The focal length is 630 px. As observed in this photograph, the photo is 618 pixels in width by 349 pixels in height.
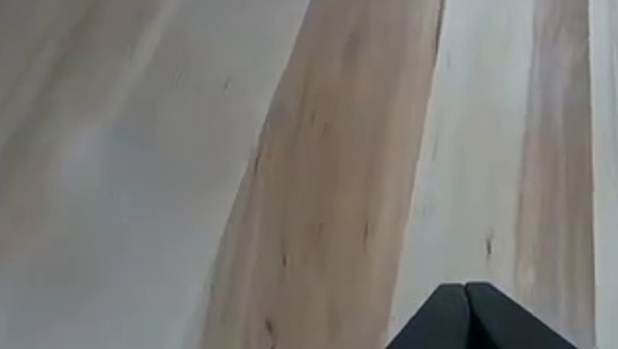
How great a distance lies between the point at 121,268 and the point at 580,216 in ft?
0.36

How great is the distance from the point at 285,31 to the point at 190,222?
72 millimetres

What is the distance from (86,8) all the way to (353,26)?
91mm

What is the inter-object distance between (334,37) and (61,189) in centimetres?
8.7

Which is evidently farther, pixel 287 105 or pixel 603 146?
pixel 287 105

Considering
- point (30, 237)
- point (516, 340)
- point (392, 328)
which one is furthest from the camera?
point (30, 237)

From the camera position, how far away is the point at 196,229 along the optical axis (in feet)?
0.52

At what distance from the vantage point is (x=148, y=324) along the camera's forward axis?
5.69 inches

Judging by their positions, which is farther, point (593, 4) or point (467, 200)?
point (593, 4)

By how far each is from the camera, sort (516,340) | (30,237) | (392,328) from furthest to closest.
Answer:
(30,237)
(392,328)
(516,340)

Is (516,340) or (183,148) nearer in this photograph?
(516,340)

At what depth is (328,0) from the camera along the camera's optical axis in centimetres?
20.6

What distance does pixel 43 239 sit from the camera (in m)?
0.17

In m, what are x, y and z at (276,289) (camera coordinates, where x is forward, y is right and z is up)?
(0.143, -0.007, -0.026)

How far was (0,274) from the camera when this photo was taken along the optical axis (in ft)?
0.53

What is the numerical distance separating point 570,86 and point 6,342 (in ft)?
0.50

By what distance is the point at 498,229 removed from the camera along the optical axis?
0.14 m

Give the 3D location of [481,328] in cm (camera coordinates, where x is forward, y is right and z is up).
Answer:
(8.2, 2.3, -2.1)

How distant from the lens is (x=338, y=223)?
151mm

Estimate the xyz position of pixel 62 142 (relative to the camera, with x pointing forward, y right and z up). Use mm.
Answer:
(186, -66, 8)

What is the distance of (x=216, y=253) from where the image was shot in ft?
0.50

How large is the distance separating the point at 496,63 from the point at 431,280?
7.3cm

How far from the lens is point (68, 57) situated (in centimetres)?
20.9
